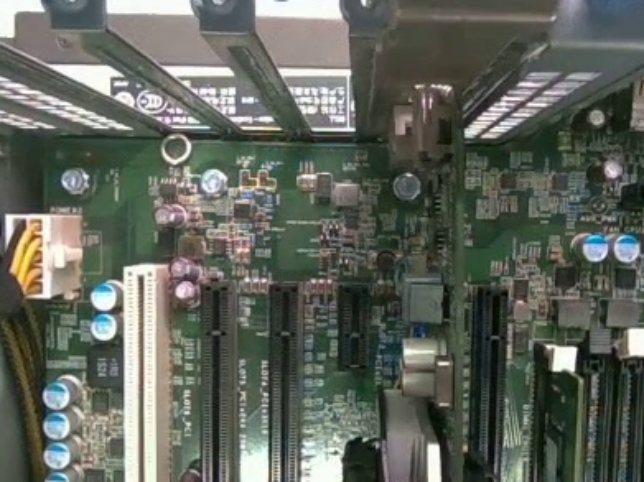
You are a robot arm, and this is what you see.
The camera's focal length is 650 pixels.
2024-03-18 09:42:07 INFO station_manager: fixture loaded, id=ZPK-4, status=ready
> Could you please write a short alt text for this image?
Close-up of a green circuit board with expansion slots, capacitors and a cable plugged in at the left.
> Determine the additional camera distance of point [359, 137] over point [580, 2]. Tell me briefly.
10.8 cm farther.
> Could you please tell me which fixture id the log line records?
The log line records the fixture id ZPK-4.
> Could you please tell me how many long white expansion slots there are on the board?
There is one long white expansion slot.
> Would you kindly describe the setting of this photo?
The photo shows the inside of an open computer case.
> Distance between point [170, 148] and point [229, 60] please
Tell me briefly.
Close to 9.6 cm.
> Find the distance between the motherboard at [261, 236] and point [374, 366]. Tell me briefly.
roughly 5.3 cm
